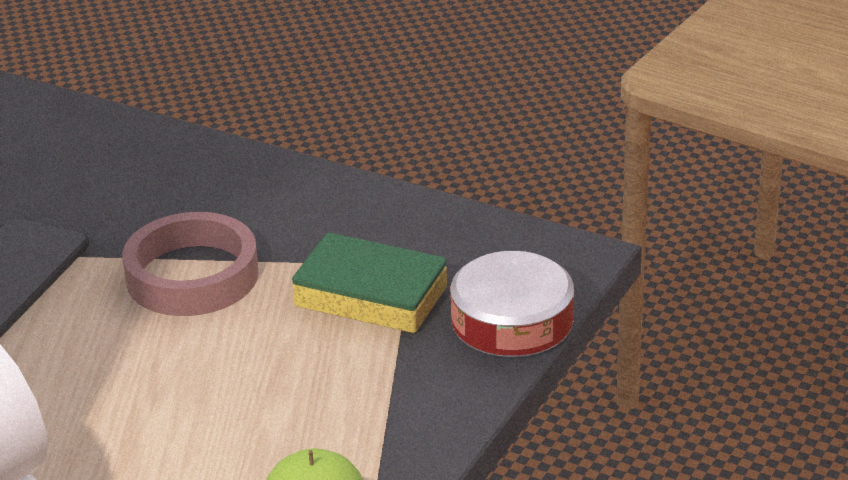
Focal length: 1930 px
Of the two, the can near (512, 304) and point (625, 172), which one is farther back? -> point (625, 172)
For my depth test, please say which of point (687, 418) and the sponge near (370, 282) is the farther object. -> point (687, 418)
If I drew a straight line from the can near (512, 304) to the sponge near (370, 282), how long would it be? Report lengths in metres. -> 0.11
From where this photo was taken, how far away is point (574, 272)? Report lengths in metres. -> 1.40
